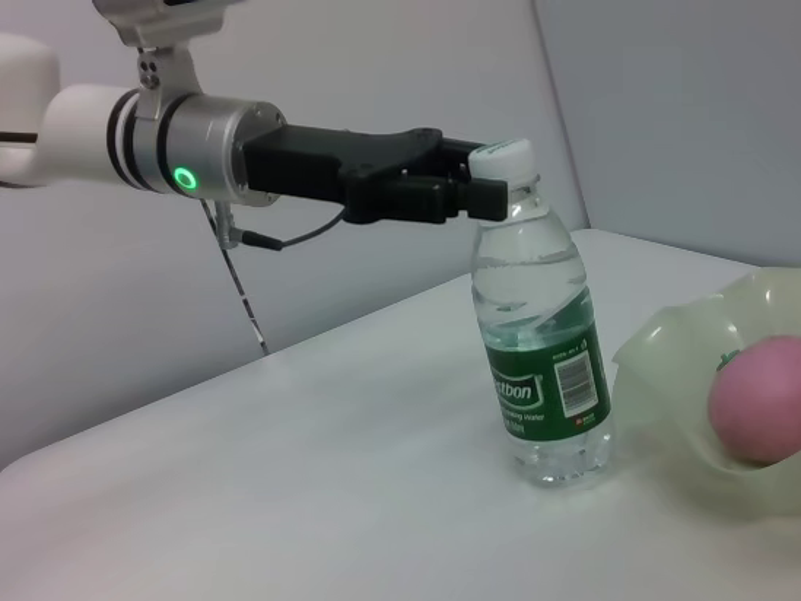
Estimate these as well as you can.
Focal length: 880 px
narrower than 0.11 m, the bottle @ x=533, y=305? Yes.
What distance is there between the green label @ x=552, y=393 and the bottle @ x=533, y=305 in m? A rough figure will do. Approximately 0.05 m.
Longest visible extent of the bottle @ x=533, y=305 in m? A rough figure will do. Approximately 0.18 m.
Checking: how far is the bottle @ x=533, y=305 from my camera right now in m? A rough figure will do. Approximately 0.44 m.
